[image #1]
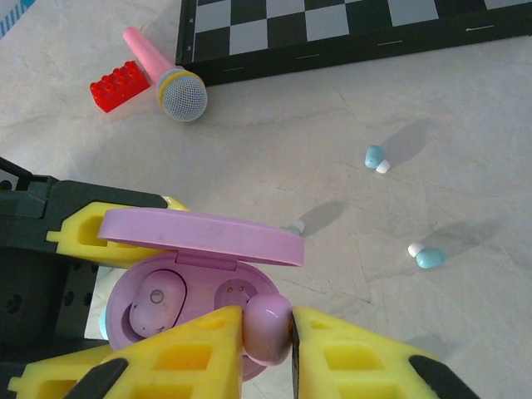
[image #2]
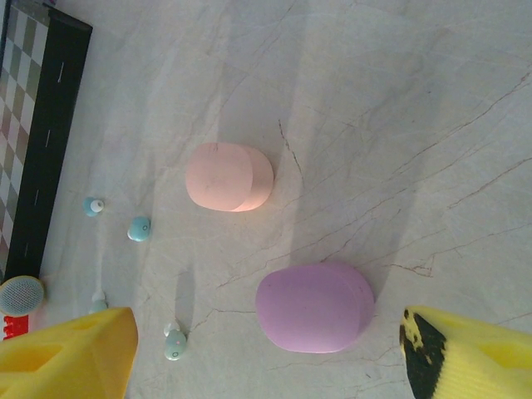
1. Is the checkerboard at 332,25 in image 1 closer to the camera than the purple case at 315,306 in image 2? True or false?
False.
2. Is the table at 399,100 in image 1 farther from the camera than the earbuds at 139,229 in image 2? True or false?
True.
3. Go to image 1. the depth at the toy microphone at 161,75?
0.332 m.
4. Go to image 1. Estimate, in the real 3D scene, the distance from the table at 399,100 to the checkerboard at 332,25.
0.098 m.
